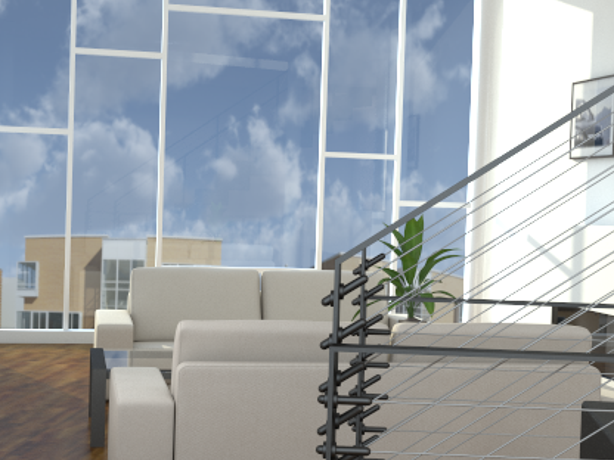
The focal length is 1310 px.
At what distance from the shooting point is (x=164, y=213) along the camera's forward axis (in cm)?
816

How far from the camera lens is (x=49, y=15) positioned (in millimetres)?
7994

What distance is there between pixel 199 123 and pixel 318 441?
4.65 metres

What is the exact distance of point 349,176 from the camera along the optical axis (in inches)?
330

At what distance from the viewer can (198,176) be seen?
819 cm

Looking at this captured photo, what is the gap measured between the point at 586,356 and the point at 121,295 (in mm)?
6409

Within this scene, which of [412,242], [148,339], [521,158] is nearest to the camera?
[412,242]

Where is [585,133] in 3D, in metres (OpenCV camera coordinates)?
(1.47, -0.51, 6.84)

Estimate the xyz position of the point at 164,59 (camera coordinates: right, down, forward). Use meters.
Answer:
(-0.87, -1.04, 8.11)

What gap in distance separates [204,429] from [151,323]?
2643 millimetres

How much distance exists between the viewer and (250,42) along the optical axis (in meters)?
8.23

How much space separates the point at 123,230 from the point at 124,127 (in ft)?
2.07

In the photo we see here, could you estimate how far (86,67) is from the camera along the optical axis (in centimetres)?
804

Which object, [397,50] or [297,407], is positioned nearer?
[297,407]

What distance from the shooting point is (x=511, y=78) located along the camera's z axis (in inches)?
317

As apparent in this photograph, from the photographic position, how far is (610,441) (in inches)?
95.4

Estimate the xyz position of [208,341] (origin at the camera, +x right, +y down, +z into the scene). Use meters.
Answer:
(-0.28, 0.32, 3.78)

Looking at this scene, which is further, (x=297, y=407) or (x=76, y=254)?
(x=76, y=254)

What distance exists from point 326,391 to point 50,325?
6.30m

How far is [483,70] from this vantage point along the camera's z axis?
7443 millimetres

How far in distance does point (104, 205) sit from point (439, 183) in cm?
214

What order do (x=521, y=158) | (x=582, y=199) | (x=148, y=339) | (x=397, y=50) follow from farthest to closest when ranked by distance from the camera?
1. (x=397, y=50)
2. (x=521, y=158)
3. (x=582, y=199)
4. (x=148, y=339)

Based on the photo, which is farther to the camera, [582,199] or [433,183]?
[433,183]
